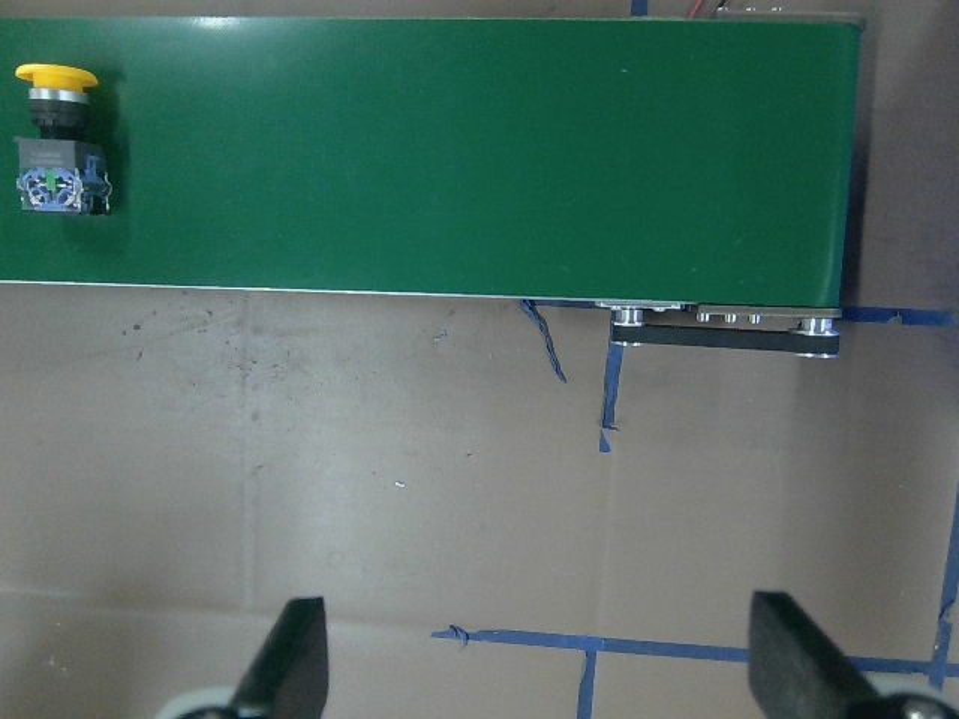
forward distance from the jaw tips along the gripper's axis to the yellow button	241 millimetres
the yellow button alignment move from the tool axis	left: 253 millimetres, then up: 188 millimetres
